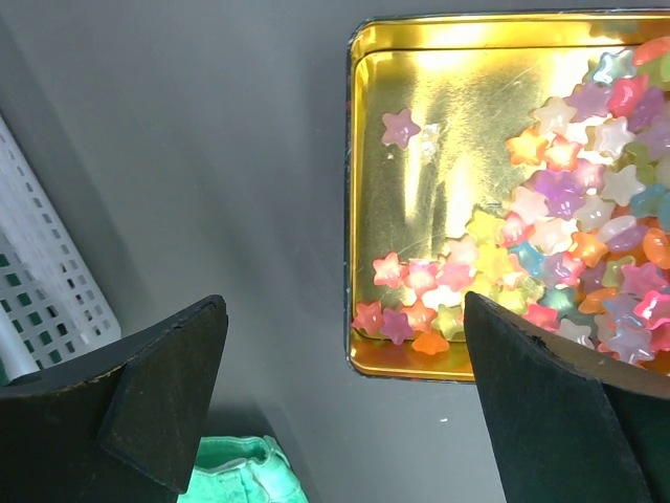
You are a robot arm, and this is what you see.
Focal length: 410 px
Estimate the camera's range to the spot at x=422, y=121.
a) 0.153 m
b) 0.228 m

b

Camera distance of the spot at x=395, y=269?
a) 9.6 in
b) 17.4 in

a

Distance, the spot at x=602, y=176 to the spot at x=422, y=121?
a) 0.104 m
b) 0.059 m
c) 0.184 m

a

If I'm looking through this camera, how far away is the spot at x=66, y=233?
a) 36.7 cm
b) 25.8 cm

b

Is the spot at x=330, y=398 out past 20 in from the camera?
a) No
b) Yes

a

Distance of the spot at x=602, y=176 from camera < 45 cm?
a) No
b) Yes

b

